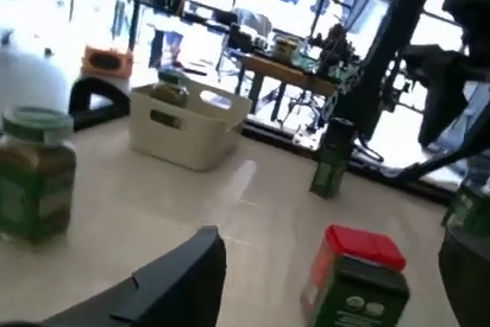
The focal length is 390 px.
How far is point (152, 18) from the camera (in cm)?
345.1
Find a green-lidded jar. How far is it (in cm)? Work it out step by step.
Location: (32, 176)
Edge pixels: (26, 242), (39, 107)
Span in pixels = √((39 - 26)² + (242 - 107)²) = 136 px
Actual span ≈ 12.3 cm
Depth = focal length × actual span / span in pixels = 390 × 12.3 / 136 = 35.3 cm
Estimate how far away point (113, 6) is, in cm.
381.1
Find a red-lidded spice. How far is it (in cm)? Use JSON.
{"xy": [358, 295], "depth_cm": 30.5}
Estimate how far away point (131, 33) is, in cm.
358.1
